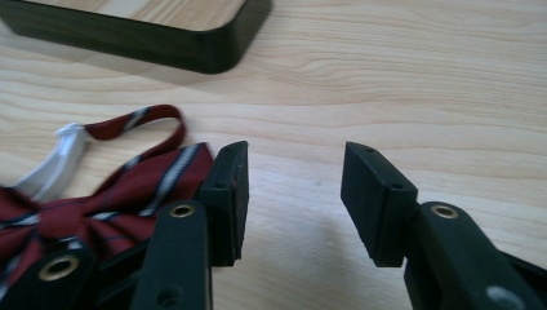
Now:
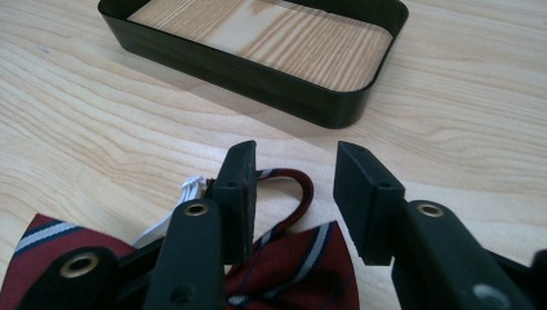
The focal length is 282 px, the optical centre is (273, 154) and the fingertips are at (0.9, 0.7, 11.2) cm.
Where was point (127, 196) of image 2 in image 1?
[10, 160]
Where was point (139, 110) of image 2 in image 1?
[28, 84]
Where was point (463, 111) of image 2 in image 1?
[332, 45]
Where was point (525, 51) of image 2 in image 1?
out of view
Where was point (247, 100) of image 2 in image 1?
[136, 62]
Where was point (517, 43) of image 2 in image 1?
out of view
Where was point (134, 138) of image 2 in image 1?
[22, 109]
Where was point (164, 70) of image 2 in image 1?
[55, 47]
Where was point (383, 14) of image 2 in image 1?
out of view
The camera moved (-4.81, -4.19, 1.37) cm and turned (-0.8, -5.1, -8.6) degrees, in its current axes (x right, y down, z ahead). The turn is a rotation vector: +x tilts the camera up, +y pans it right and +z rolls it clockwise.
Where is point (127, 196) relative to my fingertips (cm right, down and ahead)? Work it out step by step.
Match in image 1: (10, 160)
Lens distortion: small
Corrected for the turn = (10, 160) rotated by (0.8, 5.1, 8.6) degrees = (55, 121)
Parallax in y = 121 - 196 = -75 px
Pixels from centre = 121 - 154 = -33 px
Depth = (focal length * move down - pixels from centre * move ahead) / parallax = (282 * (-4.19) - (-33) * 1.37) / (-75) = (-1181.58 - (-45.21)) / (-75) = -1136.37 / (-75) = 15.2 cm
Right of the camera = (x - centre x) * depth / focal length = (127 - 273) * 15.2 / 282 = -7.9 cm
Down from the camera = (y - centre y) * depth / focal length = (196 - 154) * 15.2 / 282 = 2.3 cm
From the fingertips = (right, down, depth) - fingertips = (-7.9, 2.3, 15.2) - (0.9, 0.7, 11.2) = (-8.8, 1.6, 4.0) cm
Would closing now pinch that exact spot? no
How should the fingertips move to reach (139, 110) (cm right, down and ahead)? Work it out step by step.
Match in image 1: (28, 84)
Lens distortion: small
Corrected for the turn = (28, 84) rotated by (0.8, 5.1, 8.6) degrees = (80, 53)
Parallax in x = 80 - 139 = -59 px
Pixels from centre = 80 - 273 = -193 px
Depth = (focal length * move right - pixels from centre * move ahead) / parallax = (282 * (-4.81) - (-193) * 1.37) / (-59) = (-1356.42 - (-264.41)) / (-59) = -1092.01 / (-59) = 18.5 cm
Right of the camera = (x - centre x) * depth / focal length = (139 - 273) * 18.5 / 282 = -8.8 cm
Down from the camera = (y - centre y) * depth / focal length = (110 - 154) * 18.5 / 282 = -2.9 cm
From the fingertips = (right, down, depth) - fingertips = (-8.8, -2.9, 18.5) - (0.9, 0.7, 11.2) = (-9.7, -3.6, 7.3) cm
Would closing now pinch that exact spot? no
